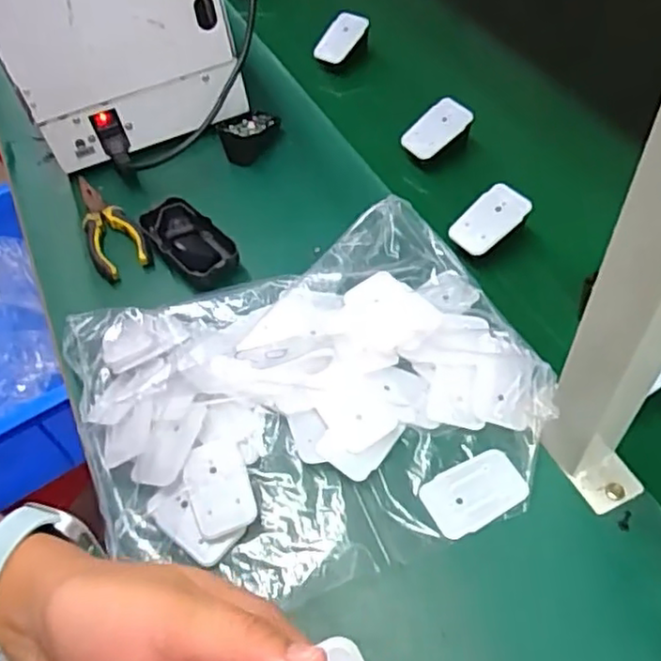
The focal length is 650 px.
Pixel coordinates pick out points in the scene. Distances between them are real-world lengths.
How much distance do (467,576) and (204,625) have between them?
0.243 meters

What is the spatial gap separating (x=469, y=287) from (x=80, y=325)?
0.331 m

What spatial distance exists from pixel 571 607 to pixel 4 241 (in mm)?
774

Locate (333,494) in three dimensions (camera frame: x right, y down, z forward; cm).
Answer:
(0.2, 11.8, 46.5)

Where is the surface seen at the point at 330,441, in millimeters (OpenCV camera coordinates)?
(0, 81, 472)

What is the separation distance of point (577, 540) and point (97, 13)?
596 millimetres

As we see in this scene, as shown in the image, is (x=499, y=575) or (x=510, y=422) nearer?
(x=499, y=575)

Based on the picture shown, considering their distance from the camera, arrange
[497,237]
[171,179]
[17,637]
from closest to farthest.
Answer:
1. [17,637]
2. [497,237]
3. [171,179]

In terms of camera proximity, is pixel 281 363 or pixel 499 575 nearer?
pixel 499 575

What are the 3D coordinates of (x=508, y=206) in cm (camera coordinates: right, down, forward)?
(15.7, -11.0, 57.2)

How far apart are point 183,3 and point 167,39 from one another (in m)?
0.038

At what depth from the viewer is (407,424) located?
48.2cm

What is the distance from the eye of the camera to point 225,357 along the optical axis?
0.521 m

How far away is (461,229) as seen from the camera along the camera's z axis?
582mm

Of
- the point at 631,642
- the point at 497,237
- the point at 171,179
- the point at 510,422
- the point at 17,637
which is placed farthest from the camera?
the point at 171,179

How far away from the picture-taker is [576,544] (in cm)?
42.9

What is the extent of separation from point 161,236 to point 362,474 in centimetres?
31.2

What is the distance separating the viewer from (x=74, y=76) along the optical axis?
62.5cm

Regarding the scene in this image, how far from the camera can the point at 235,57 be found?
670 millimetres

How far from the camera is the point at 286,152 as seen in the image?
706mm

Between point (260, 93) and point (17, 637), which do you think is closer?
point (17, 637)

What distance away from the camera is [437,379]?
497 millimetres

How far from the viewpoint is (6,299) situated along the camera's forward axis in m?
0.838
